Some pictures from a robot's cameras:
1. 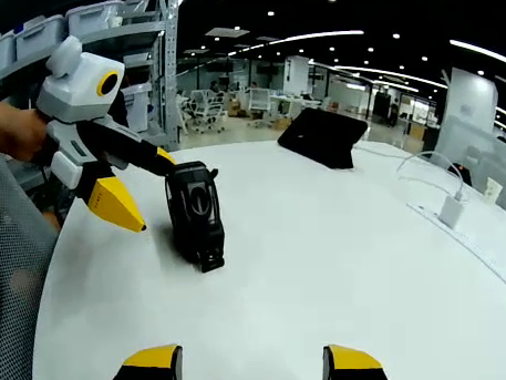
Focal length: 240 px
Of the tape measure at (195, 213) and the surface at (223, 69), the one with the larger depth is the surface at (223, 69).
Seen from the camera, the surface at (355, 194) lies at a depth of 40 centimetres.
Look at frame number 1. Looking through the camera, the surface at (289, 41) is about 482 centimetres away.
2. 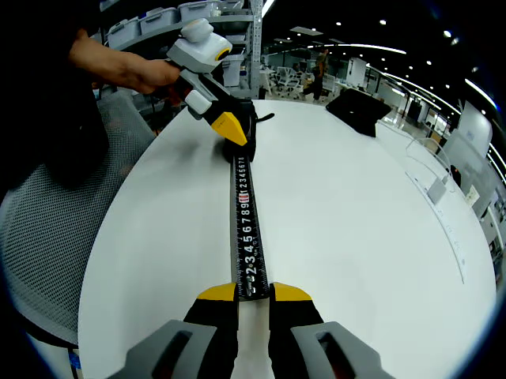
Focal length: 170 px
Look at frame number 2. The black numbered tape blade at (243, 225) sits 15 centimetres from the camera.
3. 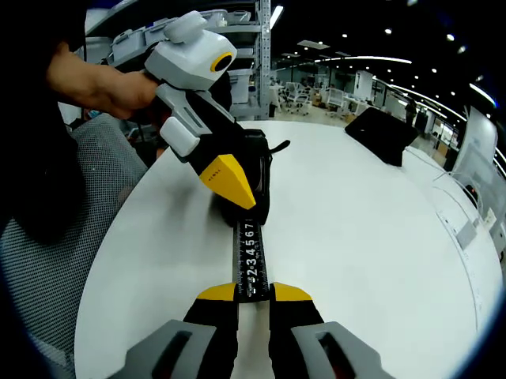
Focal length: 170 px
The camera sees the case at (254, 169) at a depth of 15 centimetres.
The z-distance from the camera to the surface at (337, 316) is 10 centimetres.
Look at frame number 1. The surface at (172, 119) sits 97 centimetres from the camera.
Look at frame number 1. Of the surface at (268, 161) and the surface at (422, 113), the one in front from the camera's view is the surface at (268, 161).
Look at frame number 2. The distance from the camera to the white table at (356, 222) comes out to 18 centimetres.
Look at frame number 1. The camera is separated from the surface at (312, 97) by 511 centimetres.
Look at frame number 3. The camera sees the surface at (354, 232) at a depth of 17 centimetres.
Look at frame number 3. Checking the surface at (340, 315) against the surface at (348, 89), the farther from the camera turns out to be the surface at (348, 89).
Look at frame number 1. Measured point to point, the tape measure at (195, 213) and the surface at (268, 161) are 33 centimetres apart.
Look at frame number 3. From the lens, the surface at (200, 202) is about 21 centimetres away.
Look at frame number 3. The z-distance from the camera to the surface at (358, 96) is 360 centimetres.
